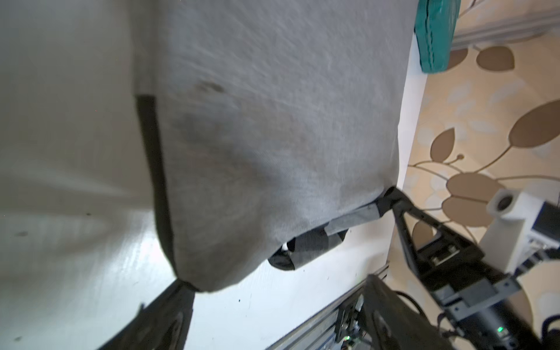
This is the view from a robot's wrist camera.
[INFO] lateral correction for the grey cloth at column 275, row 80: Left: 0.2 cm
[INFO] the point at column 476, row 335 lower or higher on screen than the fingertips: Lower
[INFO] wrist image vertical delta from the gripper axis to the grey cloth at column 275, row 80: Up: 8.3 cm
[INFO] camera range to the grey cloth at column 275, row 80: 9.2 cm
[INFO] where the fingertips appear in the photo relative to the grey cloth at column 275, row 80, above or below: Below
